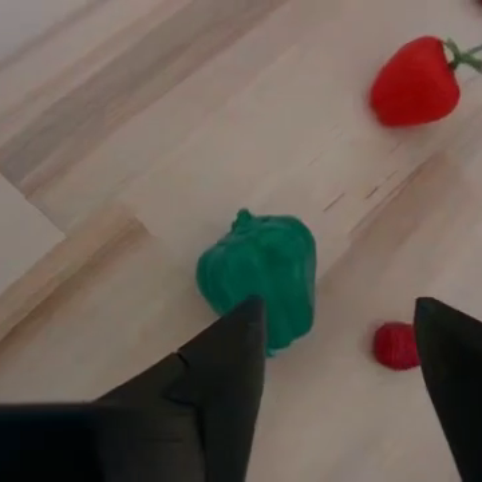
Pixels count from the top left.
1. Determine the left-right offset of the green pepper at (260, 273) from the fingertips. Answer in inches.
left 1.0
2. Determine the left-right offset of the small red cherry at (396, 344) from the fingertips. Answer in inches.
right 1.4
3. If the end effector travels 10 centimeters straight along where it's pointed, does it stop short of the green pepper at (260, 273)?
no
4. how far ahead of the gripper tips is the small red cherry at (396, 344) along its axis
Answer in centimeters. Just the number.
8.2
